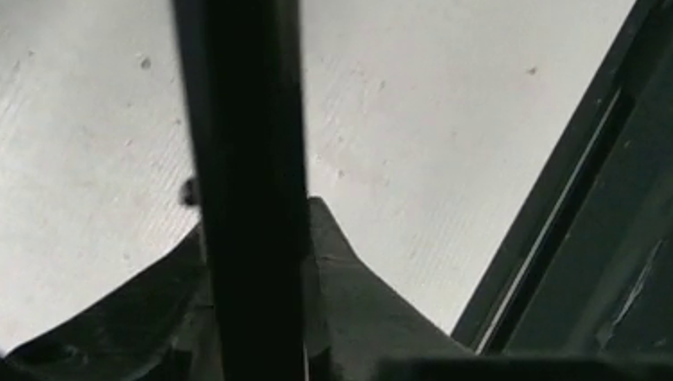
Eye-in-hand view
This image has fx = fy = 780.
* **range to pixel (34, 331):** 37.1 cm
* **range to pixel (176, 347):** 7.7 cm
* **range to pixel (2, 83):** 34.2 cm
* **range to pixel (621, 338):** 48.9 cm
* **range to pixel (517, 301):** 46.2 cm
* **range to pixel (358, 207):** 41.6 cm
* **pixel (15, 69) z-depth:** 34.3 cm
